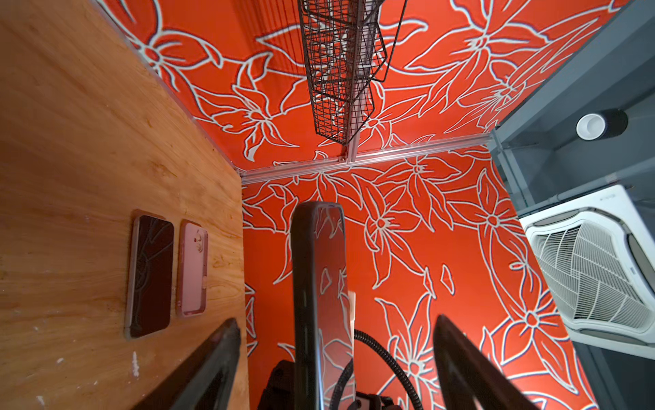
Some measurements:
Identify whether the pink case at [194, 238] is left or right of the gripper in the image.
left

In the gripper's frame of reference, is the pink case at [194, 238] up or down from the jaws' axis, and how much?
down: 6.8 in

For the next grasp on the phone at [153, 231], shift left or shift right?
left

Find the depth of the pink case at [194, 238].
17.1 in

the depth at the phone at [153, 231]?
13.1 in

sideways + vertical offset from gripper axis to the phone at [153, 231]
left: 10.1 in / down: 4.0 in

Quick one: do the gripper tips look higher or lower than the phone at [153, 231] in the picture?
lower

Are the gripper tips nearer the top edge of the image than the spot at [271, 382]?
yes

